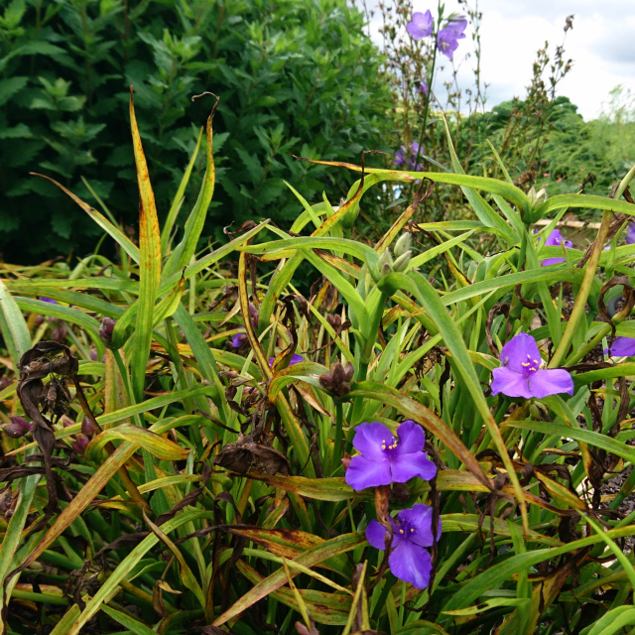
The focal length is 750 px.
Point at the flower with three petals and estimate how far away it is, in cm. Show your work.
Position in the image: (388, 455)
Opposite edges: (349, 463), (424, 448)
Apparent size = sqrt((424 - 349)^2 + (463 - 448)^2) = 76 px
Physical size: about 4.3 cm
Distance from the camera = focal length * physical size / apparent size = 750 * 4.3 / 76 = 42.4 cm
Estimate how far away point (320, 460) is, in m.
0.515
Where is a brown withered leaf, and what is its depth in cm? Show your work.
Position in the image: (252, 457)
Opposite edges: (218, 453), (289, 462)
Apparent size = sqrt((289 - 218)^2 + (462 - 453)^2) = 72 px
Physical size: about 4.0 cm
Distance from the camera = focal length * physical size / apparent size = 750 * 4.0 / 72 = 41.7 cm
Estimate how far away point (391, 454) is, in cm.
42.5
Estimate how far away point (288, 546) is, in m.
0.446
